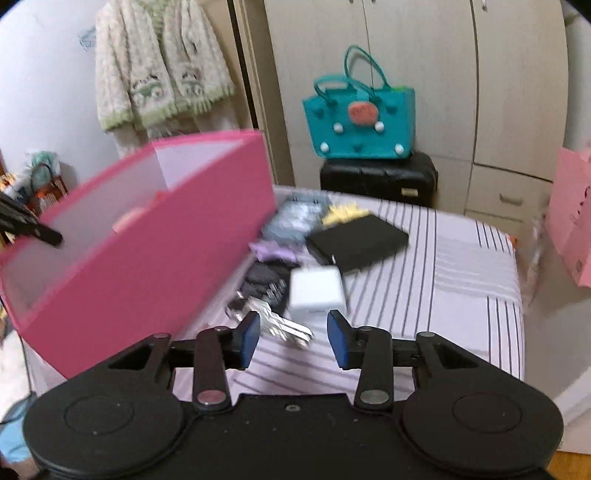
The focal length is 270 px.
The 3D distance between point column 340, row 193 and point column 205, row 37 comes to 0.859 m.
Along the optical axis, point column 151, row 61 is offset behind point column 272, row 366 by 0.542 m.
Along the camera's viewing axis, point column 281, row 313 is 0.226 m out.
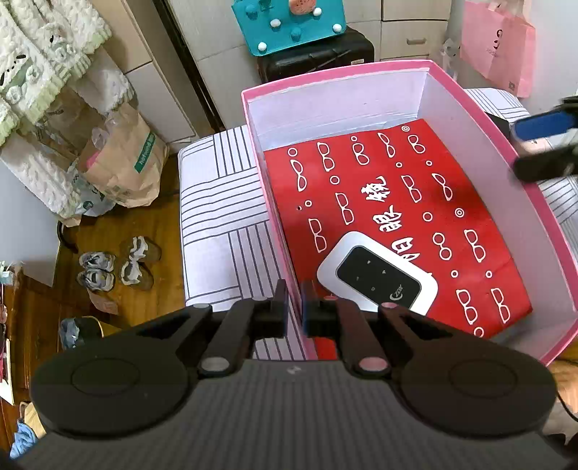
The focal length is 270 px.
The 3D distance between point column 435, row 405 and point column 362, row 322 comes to 0.040 m.
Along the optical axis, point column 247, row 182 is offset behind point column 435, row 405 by 0.281 m.
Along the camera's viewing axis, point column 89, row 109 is 0.802 m out.
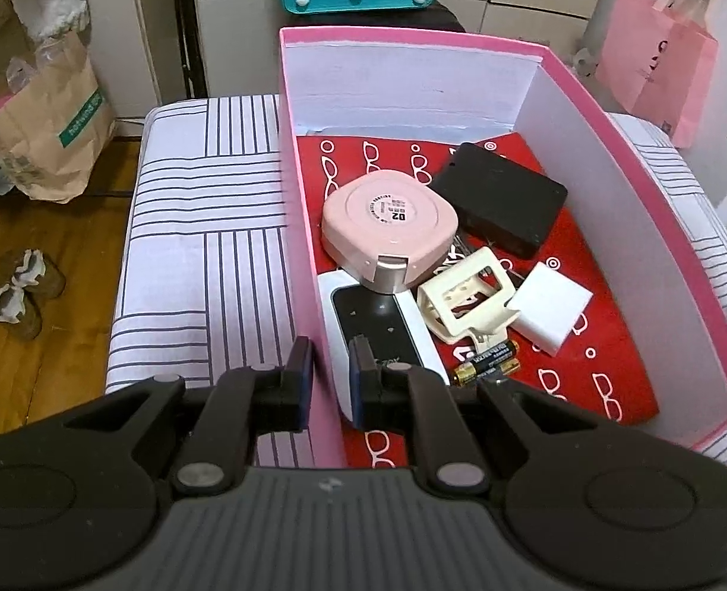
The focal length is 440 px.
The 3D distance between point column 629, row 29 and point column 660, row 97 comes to 0.190 m.
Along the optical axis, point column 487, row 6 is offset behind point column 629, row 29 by 0.165 m.
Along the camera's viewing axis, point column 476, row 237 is 0.292 m out.
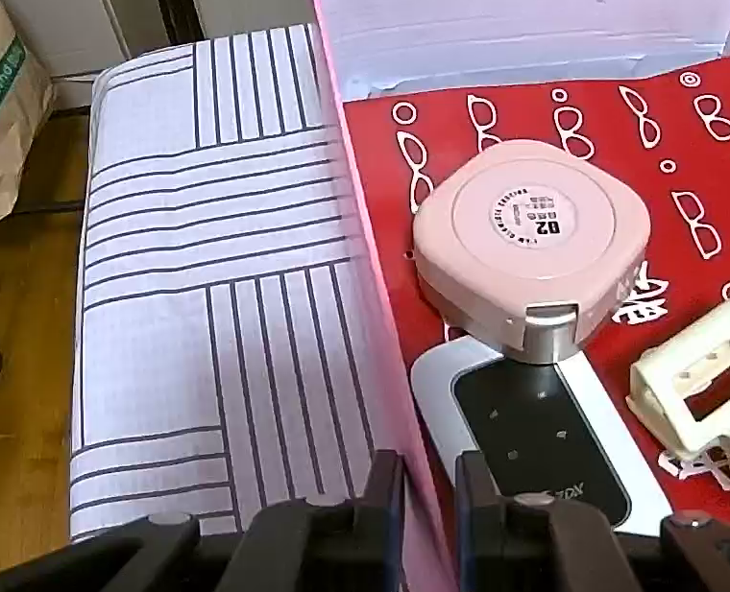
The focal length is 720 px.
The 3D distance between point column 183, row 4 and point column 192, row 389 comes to 0.938 m.
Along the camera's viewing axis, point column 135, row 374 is 0.277 m out.
